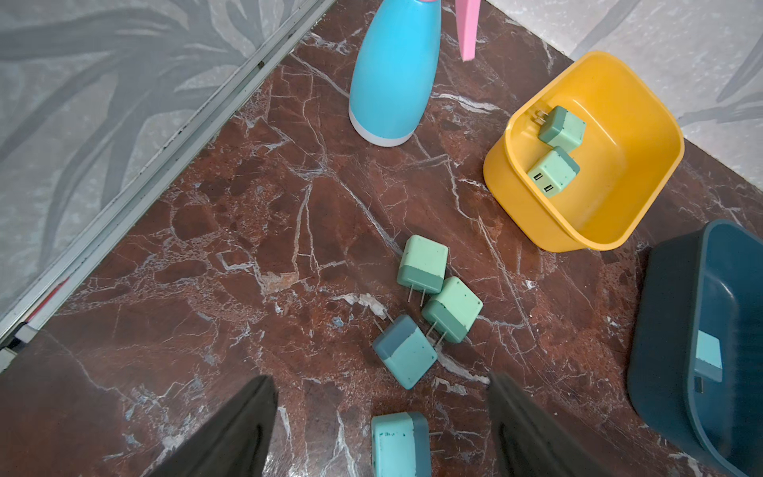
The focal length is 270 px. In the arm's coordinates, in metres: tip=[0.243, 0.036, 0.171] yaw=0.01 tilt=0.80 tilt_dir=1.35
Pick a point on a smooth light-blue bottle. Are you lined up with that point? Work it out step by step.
Smooth light-blue bottle: at (392, 70)
Spot straight below the gripper: (339, 349)
Offset right in the image ≈ 0.028 m
Offset up in the image ≈ 0.215 m
Image right, in the arm's axes = (cos(yaw), sin(yaw)) = (cos(0.01), sin(0.01)) = (1.000, 0.010)
Image up, in the arm's axes = (-sin(yaw), cos(yaw)) = (-0.010, 1.000)
Move = offset right · image right + offset up · image up = 0.028 · (1.000, 0.010) + 0.215 · (-0.010, 1.000) = (0.026, 0.215) m
New position = tip + move = (0.243, 0.036) + (0.026, 0.215) = (0.269, 0.251) m
Distance to move = √(0.026² + 0.215²) = 0.217 m
Lined up (within 0.02 m)? 0.217 ≥ 0.02, so no
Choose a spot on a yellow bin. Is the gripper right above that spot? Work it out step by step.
Yellow bin: at (620, 186)
Spot straight below the gripper: (339, 349)
Offset right in the image ≈ 0.359 m
Offset up in the image ≈ 0.181 m
Image right, in the arm's axes = (cos(yaw), sin(yaw)) = (cos(0.01), sin(0.01)) = (1.000, 0.010)
Image up, in the arm's axes = (-sin(yaw), cos(yaw)) = (-0.010, 1.000)
Move = offset right · image right + offset up · image up = 0.359 · (1.000, 0.010) + 0.181 · (-0.010, 1.000) = (0.357, 0.185) m
New position = tip + move = (0.243, 0.036) + (0.357, 0.185) = (0.600, 0.221) m
Distance to move = √(0.357² + 0.185²) = 0.402 m
Lined up (within 0.02 m)? 0.402 ≥ 0.02, so no
